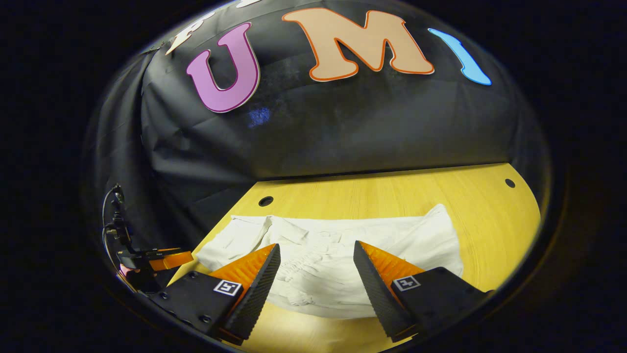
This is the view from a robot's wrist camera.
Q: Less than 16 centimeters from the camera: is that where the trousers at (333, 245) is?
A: No.
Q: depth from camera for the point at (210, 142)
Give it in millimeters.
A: Somewhere near 507 millimeters.
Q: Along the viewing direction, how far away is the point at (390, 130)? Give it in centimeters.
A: About 39.0 centimeters from the camera.
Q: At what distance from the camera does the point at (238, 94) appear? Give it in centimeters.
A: Looks like 36.5 centimeters.
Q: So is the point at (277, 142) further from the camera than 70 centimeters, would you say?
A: No.
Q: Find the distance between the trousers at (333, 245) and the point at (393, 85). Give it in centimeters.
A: The distance is about 48.0 centimeters.
